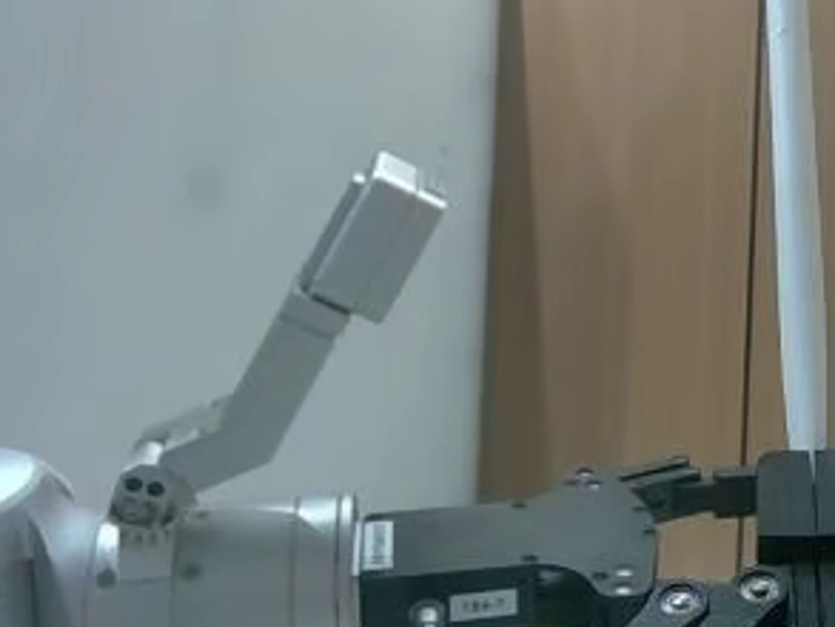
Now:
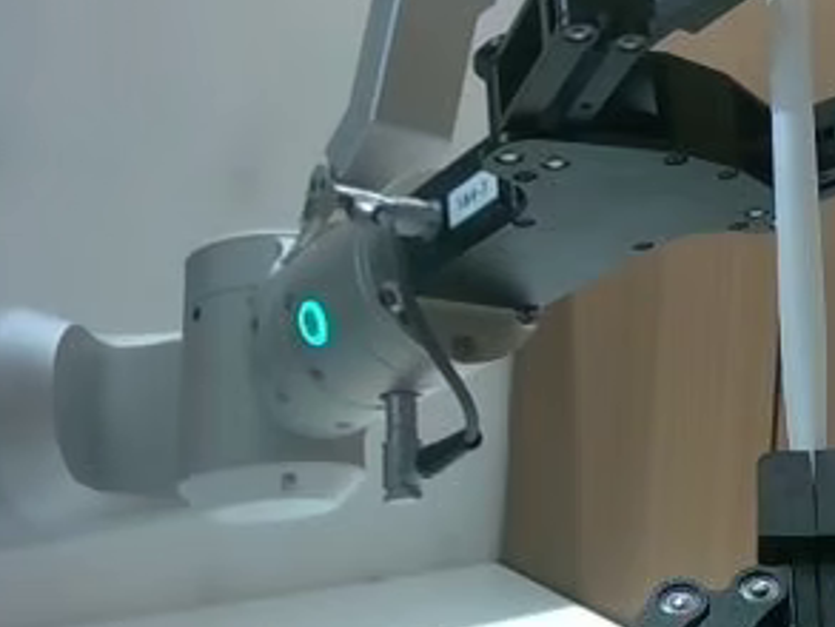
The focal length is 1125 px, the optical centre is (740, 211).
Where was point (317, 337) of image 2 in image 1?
moved
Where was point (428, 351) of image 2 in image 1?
moved
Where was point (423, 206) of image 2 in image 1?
moved
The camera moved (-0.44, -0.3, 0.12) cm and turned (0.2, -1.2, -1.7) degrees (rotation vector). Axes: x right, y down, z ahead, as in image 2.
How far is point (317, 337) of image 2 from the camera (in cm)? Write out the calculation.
In image 1: it moved, so can't triangulate
Depth by eye ≈ 31.5 cm
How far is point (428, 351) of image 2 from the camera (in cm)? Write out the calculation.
In image 1: it moved, so can't triangulate
Depth by eye ≈ 28.4 cm
